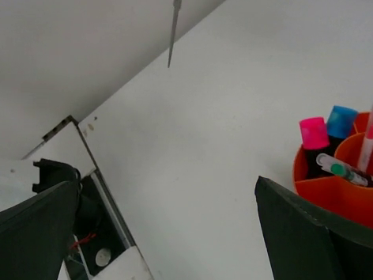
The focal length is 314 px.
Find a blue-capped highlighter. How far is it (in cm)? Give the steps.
Position in the image: (341, 119)
Opposite edges: (331, 150), (345, 106)
Size in pixels = √((345 − 331)² + (150 − 106)²) = 46 px
Actual size ≈ 5.0 cm
Distance = focal length × actual size / size in pixels = 314 × 5.0 / 46 = 34.1 cm
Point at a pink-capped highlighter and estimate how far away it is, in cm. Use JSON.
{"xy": [311, 133], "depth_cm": 34.0}
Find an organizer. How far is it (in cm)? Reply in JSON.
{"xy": [333, 200], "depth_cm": 34.0}
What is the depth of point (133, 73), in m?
0.790
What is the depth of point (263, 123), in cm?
51.4
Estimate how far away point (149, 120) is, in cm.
64.5
